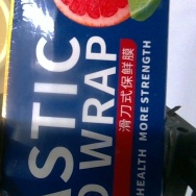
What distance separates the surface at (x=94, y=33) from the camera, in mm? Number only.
81
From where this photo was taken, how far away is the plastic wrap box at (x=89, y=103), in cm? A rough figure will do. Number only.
8
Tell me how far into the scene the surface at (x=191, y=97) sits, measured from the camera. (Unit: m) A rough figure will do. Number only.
0.23
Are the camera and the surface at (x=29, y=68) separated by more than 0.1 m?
no
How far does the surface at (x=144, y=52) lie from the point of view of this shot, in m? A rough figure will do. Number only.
0.08
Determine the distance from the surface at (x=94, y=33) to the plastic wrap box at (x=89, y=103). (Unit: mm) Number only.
24
